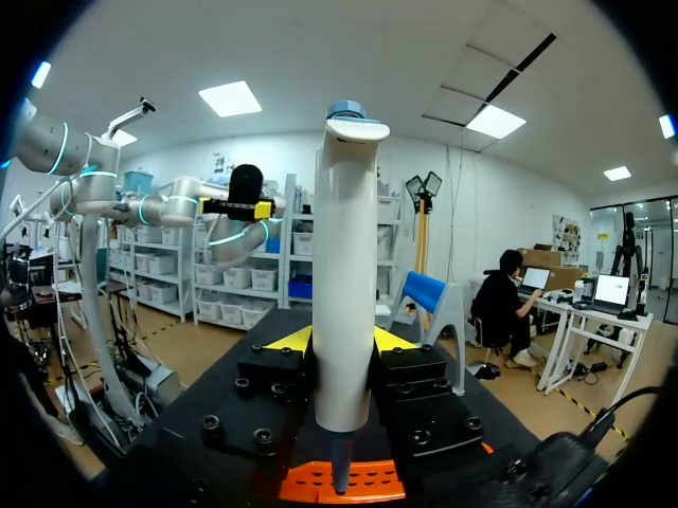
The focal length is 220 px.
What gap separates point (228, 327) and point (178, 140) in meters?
3.030

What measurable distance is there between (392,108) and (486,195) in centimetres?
187.7

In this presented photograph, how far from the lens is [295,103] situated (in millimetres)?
2118

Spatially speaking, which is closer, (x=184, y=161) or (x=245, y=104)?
(x=245, y=104)

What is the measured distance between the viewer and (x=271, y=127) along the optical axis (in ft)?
8.688

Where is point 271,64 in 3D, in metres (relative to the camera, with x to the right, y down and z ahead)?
(-0.637, -1.622, 1.411)

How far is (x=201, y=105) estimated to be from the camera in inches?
73.99

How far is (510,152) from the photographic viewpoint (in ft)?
8.210

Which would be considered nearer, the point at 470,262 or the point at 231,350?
the point at 231,350

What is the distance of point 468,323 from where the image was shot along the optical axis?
2.299 metres

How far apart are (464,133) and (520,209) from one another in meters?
1.608

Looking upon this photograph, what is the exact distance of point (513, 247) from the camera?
2763 mm

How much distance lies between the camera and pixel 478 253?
9.053 ft

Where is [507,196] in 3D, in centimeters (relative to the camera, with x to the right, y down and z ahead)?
(259.4, -79.8, 277.0)

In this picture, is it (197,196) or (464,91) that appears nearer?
(197,196)

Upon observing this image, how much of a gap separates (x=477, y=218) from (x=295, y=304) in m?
2.711

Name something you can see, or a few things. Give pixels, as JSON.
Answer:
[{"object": "pipette", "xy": [344, 243]}]

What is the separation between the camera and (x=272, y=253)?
2249 millimetres
